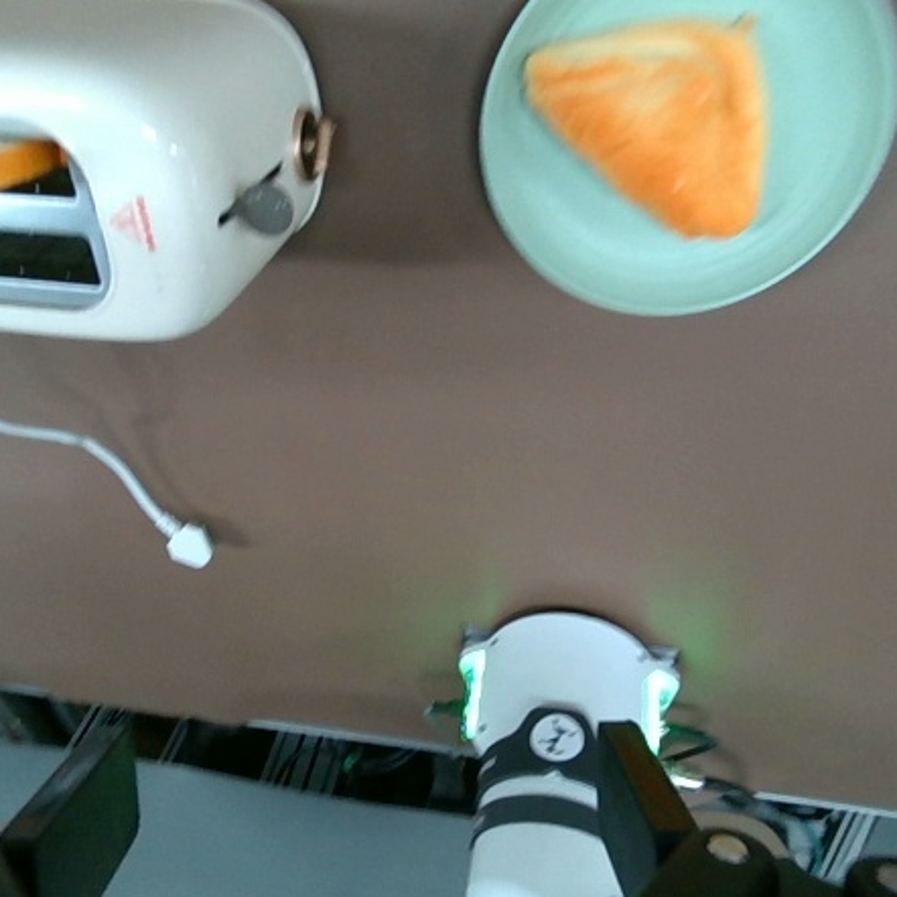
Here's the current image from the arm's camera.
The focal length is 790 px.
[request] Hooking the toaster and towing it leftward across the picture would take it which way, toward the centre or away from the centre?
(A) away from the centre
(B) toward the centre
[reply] A
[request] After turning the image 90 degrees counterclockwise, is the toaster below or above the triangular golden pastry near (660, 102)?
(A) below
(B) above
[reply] A
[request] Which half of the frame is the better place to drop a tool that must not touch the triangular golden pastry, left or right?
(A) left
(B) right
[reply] A
